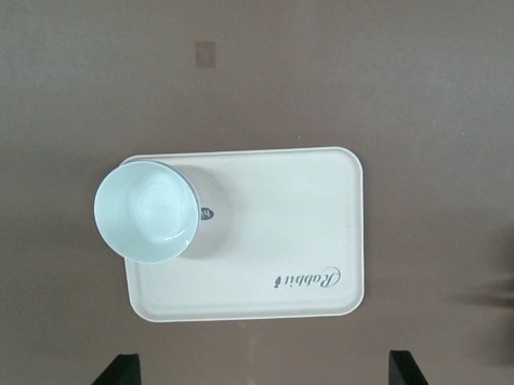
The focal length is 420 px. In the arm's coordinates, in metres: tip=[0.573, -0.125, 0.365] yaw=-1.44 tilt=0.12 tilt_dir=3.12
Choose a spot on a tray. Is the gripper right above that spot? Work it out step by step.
Tray: at (267, 230)
Going straight down, the gripper lands at: (290, 189)
Error right in the image ≈ -0.030 m
Error up in the image ≈ -0.054 m
Image right, in the arm's axes = (cos(yaw), sin(yaw)) = (cos(-1.44), sin(-1.44)) = (0.130, -0.991)
Image up, in the arm's axes = (-sin(yaw), cos(yaw)) = (0.991, 0.130)
Move = error right × image right + error up × image up = -0.030 × (0.130, -0.991) + (-0.054) × (0.991, 0.130) = (-0.057, 0.023) m
Target = tip + move = (0.573, -0.125) + (-0.057, 0.023) = (0.516, -0.102) m
Length of the move = √((-0.057)² + 0.023²) = 0.061 m
Lined up (within 0.02 m)? 0.061 ≥ 0.02, so no
